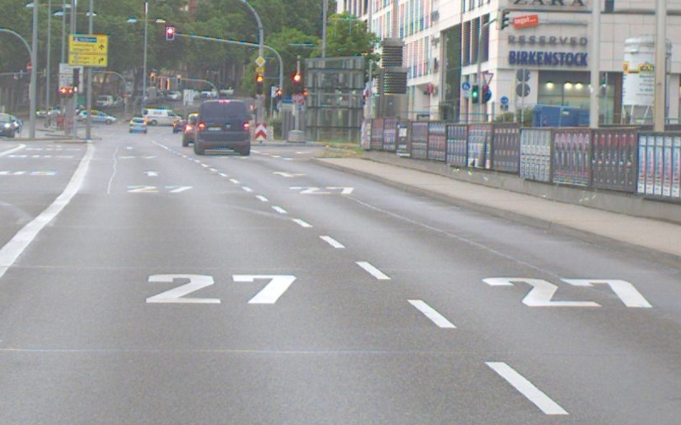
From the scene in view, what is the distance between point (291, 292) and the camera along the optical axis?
79.0 ft

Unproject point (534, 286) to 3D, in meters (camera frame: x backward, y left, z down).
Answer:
(-25.08, -1.68, 0.64)

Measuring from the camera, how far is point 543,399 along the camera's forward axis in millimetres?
15491

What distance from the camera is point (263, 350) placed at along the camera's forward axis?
18098 millimetres

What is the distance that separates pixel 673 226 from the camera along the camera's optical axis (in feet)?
115

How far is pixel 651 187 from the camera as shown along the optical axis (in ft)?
136

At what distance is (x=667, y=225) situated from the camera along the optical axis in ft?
117

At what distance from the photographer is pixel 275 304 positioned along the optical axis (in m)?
22.4

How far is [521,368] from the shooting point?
17.2m

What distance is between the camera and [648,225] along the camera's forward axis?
3558cm

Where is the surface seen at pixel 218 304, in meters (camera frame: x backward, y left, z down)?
(-22.32, 0.94, 0.71)
